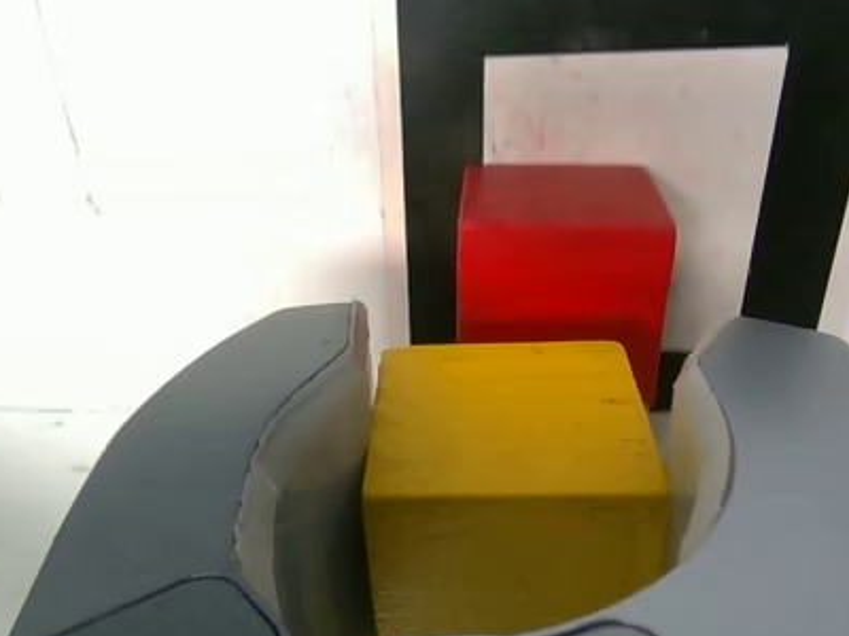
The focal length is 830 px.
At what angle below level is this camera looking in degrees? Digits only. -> 63
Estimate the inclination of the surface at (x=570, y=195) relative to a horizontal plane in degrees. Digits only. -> 90
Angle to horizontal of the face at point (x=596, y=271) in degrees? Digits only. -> 4
